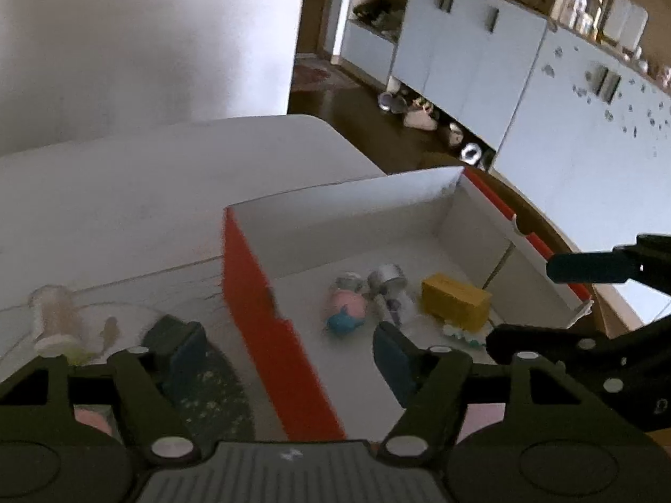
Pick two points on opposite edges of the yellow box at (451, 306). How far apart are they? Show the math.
Real span ≈ 4.1 cm
Opposite edges: (446, 321), (462, 282)
Apparent span = sqrt((462 - 446)^2 + (321 - 282)^2) = 42 px
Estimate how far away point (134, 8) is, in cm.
93.4
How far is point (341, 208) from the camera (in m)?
0.375
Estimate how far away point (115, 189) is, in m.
0.472
